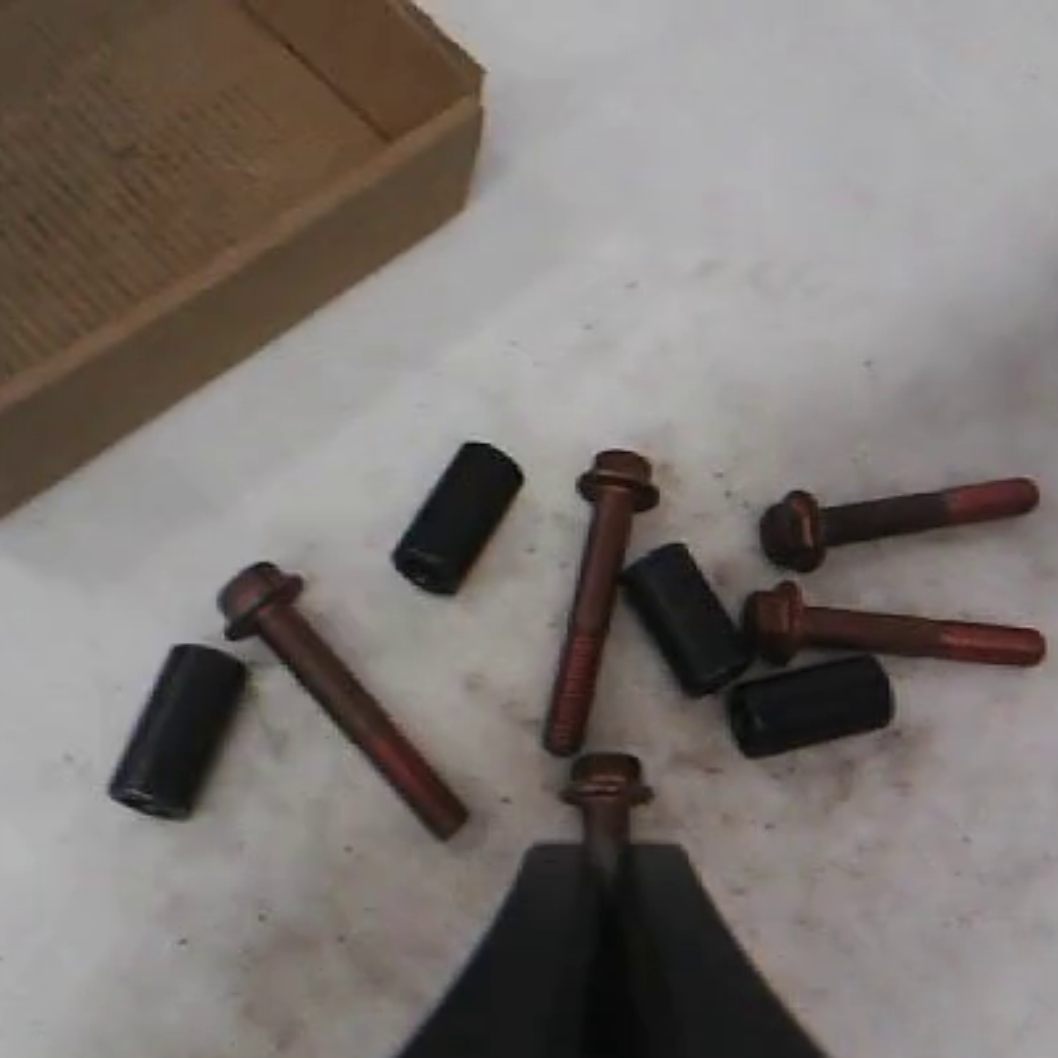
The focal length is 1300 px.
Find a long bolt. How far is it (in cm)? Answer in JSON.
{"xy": [608, 790], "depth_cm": 27.7}
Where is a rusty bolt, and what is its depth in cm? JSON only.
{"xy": [800, 529], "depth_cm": 30.9}
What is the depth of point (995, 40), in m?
0.404
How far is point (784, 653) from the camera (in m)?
0.299
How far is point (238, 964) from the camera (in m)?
0.264
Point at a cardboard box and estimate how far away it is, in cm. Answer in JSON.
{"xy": [22, 217], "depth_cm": 32.4}
